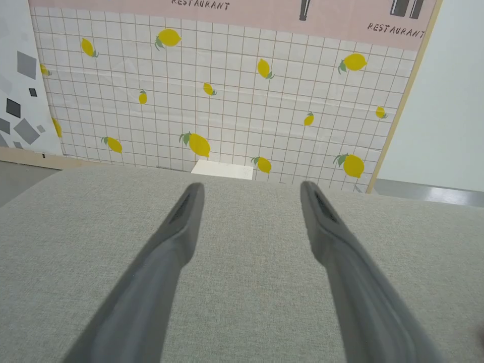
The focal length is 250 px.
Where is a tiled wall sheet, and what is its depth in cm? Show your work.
Position in the image: (177, 91)
Opposite edges: (44, 78), (393, 119)
Apparent size = √((393 - 44)² + (119 - 78)²) = 351 px
True size ≈ 122.0 cm
Distance from the camera = focal length · true size / apparent size = 250 · 122.0 / 351 = 86.9 cm
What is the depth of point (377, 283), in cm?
6.0
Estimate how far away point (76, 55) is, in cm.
80.2
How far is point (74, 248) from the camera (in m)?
0.26
